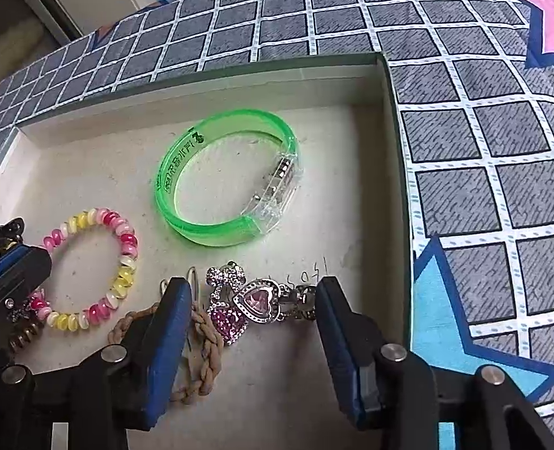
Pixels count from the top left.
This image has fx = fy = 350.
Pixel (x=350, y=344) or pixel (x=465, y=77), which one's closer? pixel (x=350, y=344)
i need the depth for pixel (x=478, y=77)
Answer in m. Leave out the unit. 0.168
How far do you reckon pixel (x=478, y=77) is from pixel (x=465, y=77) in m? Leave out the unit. 0.009
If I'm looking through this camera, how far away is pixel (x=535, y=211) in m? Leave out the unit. 0.131
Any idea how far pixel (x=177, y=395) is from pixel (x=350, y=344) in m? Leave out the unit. 0.084
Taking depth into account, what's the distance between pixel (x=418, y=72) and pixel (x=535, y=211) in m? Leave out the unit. 0.107
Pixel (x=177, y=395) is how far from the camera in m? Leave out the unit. 0.128
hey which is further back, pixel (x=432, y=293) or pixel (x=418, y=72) pixel (x=418, y=72)
